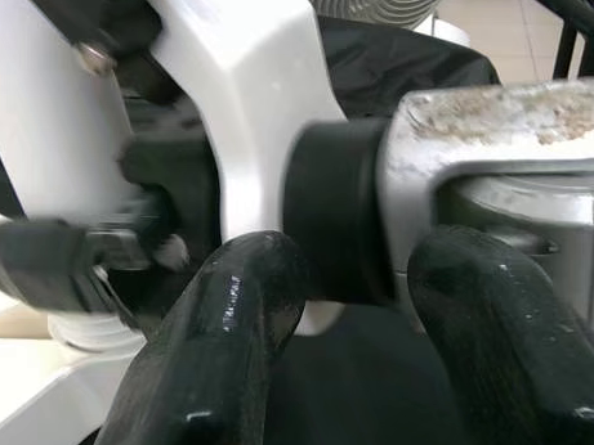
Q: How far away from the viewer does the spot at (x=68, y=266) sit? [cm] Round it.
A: Somewhere near 14 cm.
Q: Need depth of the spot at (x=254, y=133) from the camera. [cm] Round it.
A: 11 cm, roughly.
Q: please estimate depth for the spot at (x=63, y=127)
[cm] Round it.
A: I'd say 16 cm.
